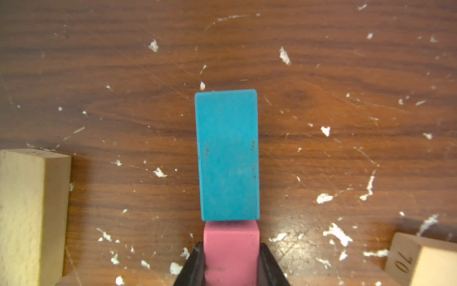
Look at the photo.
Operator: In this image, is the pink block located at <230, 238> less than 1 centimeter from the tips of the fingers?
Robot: no
